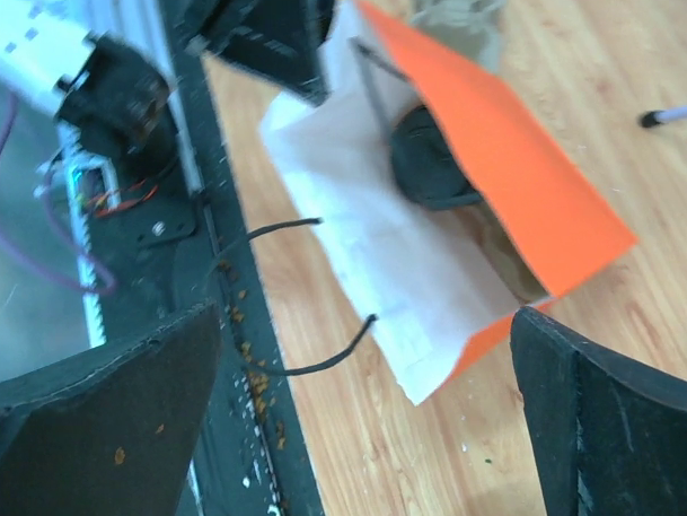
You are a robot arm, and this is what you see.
(1) How far from the surface at (468, 321) is the surface at (34, 300) in cm?
Solution: 41.4 centimetres
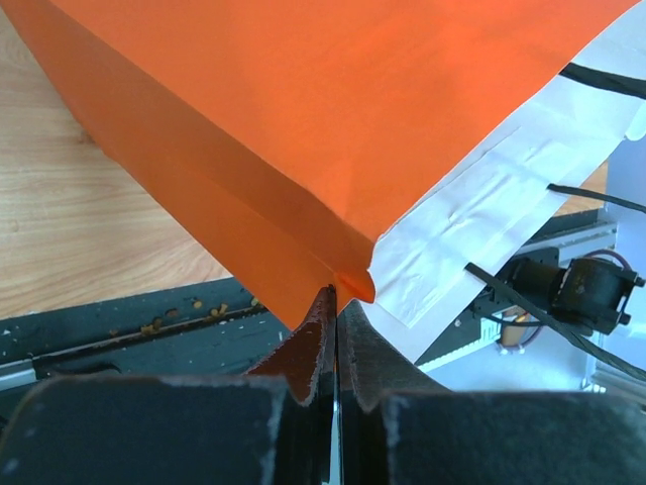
(2) How far from the surface at (257, 128) is the surface at (548, 289) in cm?
Solution: 53.7 centimetres
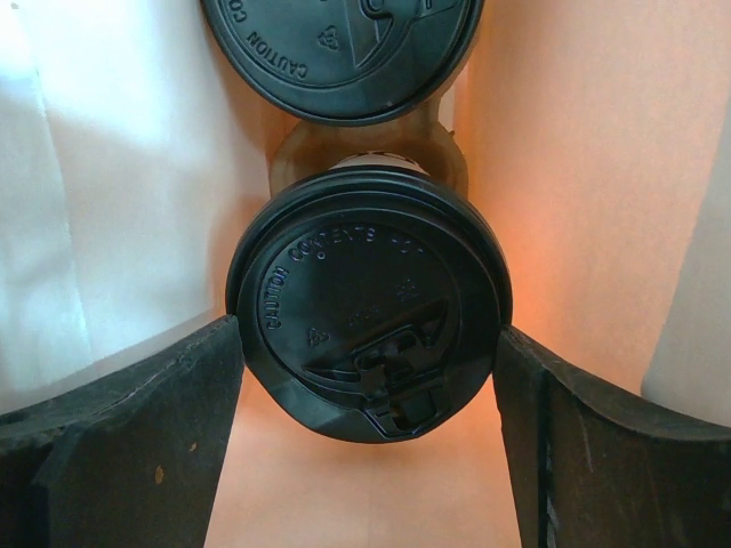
(3) How far from the surface at (47, 521) is the surface at (559, 401) in cm?
Solution: 8.1 centimetres
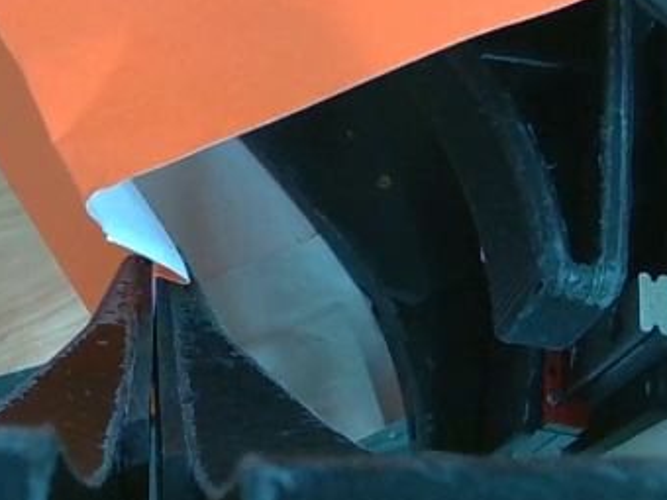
(4) How far from the surface at (371, 116) is the surface at (522, 189) in cm?
Solution: 10.9 centimetres
